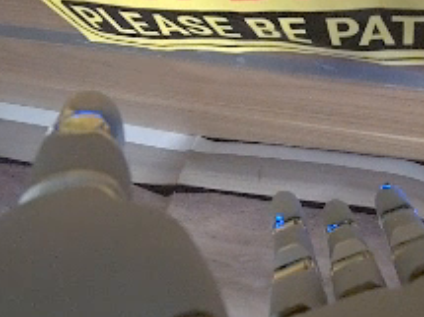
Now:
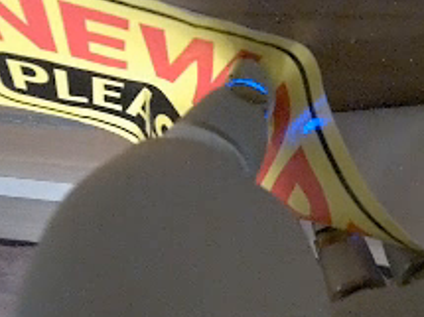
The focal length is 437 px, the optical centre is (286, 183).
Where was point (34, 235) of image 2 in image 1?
hidden
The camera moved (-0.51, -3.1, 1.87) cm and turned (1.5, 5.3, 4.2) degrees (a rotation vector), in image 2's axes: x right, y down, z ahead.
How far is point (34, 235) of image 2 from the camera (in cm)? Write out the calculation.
Match in image 1: hidden, so can't triangulate
Depth ≈ 40.6 cm
